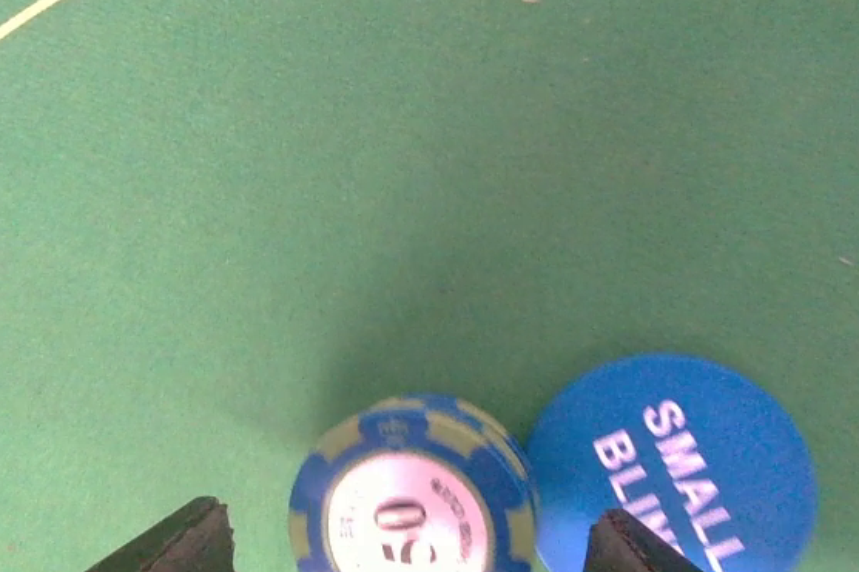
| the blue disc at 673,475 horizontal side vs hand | right |
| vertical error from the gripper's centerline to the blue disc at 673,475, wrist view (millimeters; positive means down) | -4 |
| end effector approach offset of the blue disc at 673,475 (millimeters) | 11 |
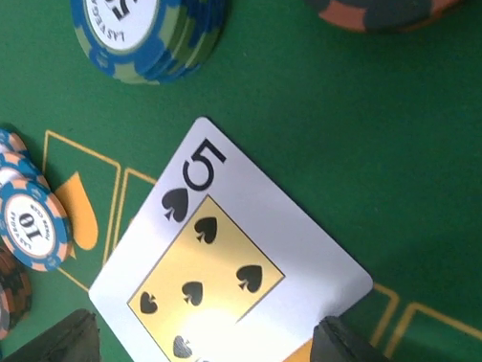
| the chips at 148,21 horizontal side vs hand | left |
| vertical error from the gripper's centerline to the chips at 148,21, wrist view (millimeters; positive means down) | -72 |
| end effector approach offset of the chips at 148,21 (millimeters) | 26 |
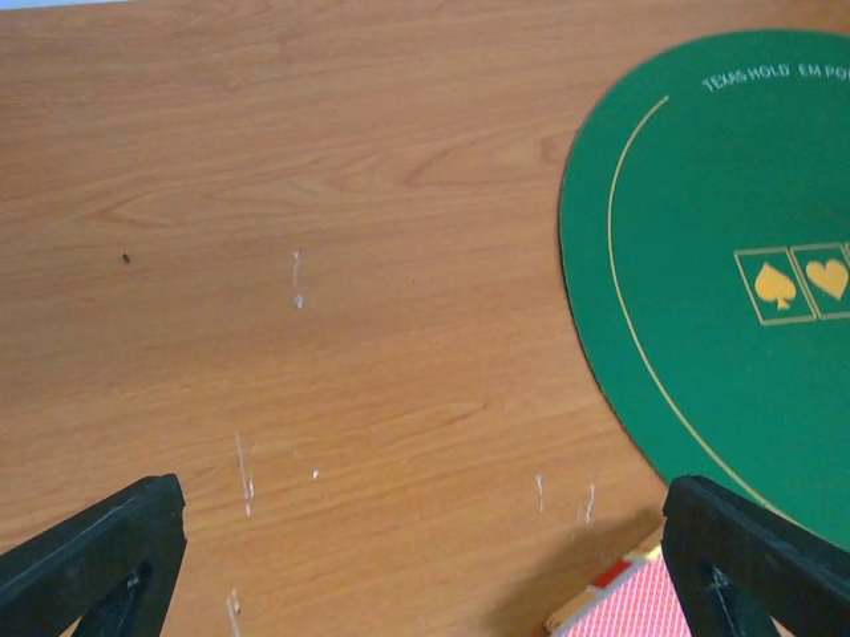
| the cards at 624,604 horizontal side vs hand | right |
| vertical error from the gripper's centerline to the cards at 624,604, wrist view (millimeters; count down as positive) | 160 |
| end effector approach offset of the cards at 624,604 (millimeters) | 99 |
